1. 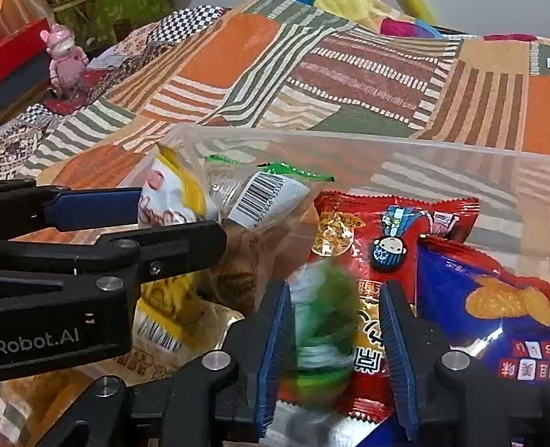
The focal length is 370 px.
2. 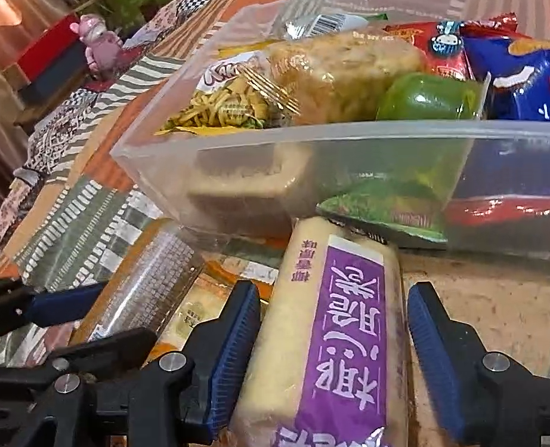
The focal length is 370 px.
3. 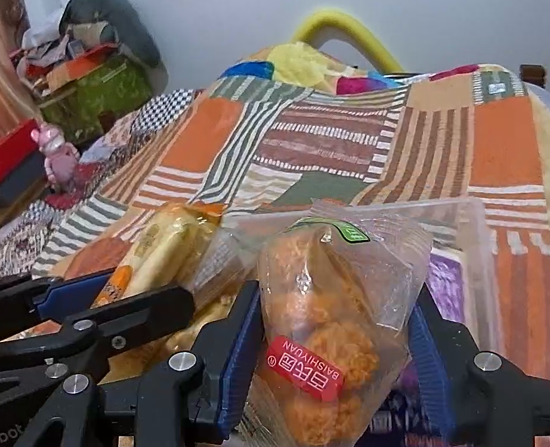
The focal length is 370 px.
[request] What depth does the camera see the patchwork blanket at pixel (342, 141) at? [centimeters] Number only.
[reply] 54.3
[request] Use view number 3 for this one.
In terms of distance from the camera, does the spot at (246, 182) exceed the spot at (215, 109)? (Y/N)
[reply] N
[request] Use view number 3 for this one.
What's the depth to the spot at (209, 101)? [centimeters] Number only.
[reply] 72.7
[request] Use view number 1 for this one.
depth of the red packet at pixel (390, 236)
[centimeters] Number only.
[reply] 17.3
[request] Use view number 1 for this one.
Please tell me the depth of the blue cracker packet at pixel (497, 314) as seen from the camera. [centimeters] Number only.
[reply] 11.0
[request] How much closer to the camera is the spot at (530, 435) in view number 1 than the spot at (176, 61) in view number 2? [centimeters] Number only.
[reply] 50.4
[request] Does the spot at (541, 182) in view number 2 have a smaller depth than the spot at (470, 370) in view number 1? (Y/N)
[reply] N
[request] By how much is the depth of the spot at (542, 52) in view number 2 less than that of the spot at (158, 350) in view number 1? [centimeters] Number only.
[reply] 4.9
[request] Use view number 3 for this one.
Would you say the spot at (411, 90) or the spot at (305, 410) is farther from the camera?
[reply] spot at (411, 90)
